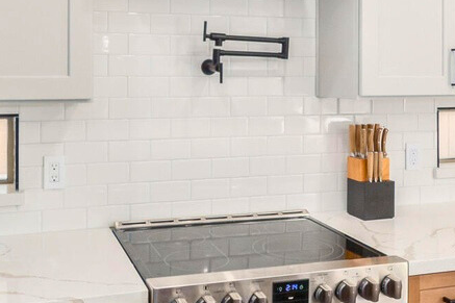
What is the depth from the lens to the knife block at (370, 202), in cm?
254.9
